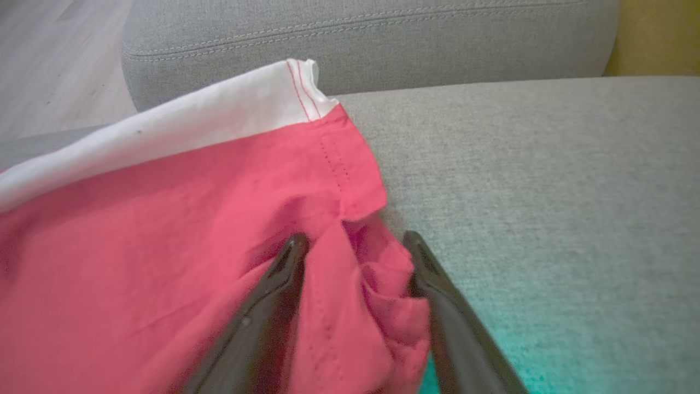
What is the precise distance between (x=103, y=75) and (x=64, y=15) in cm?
65.6

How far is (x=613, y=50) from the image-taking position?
27.4 centimetres

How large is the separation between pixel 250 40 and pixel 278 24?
0.031 m

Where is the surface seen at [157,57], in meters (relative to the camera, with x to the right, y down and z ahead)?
(-0.193, -0.162, 0.262)

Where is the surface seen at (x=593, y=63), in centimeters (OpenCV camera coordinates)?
(26.4, -17.0, 28.0)

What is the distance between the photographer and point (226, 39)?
252 mm

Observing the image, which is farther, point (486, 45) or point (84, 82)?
point (84, 82)

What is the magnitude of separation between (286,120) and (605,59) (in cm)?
36.7

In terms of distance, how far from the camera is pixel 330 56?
263 millimetres

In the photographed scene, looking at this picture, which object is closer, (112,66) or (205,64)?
(205,64)

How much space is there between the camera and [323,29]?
248 mm

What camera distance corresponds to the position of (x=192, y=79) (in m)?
0.273

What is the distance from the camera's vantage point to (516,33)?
0.255 m

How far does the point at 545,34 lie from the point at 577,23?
0.033 m

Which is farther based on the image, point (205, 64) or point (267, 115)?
point (205, 64)

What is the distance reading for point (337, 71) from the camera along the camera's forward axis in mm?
274

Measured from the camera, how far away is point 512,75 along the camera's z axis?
28.4 centimetres

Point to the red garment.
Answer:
(164, 230)
